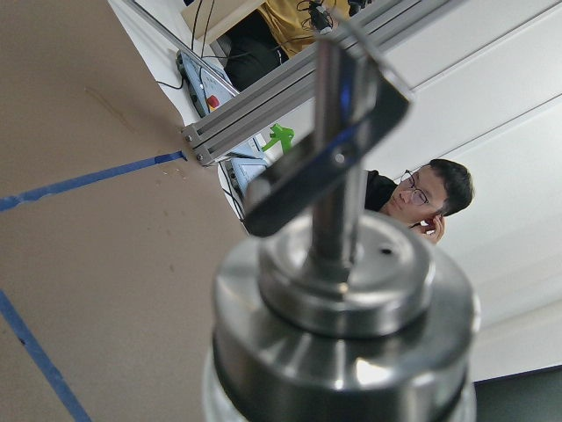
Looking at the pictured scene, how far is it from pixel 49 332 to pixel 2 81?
0.790ft

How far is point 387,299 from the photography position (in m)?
0.129

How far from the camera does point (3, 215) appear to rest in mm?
315

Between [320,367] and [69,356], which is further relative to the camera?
[69,356]

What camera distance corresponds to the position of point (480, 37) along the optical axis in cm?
217.1

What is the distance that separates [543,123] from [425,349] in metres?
2.535

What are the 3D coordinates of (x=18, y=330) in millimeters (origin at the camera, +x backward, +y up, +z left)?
(-285, -85, 186)

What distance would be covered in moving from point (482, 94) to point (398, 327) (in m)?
2.454

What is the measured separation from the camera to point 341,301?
127mm

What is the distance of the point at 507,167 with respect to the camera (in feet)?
7.504

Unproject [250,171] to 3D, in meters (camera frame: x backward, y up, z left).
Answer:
(-1.020, 0.095, 0.079)

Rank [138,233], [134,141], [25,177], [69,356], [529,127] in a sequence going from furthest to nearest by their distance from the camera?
1. [529,127]
2. [134,141]
3. [138,233]
4. [25,177]
5. [69,356]

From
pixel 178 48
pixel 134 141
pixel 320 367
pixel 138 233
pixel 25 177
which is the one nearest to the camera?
pixel 320 367

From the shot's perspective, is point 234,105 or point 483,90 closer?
point 234,105

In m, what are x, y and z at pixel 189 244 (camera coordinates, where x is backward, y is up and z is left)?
(-0.514, -0.045, 0.118)

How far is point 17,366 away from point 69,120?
0.850 ft

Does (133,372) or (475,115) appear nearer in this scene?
(133,372)

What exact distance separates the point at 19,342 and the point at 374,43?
0.497m

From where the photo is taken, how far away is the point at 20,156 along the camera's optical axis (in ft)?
1.169

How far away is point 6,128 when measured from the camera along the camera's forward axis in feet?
1.171

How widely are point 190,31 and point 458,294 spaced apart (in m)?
1.247

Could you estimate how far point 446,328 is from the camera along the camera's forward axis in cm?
13.3

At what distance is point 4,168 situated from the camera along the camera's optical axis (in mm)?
337
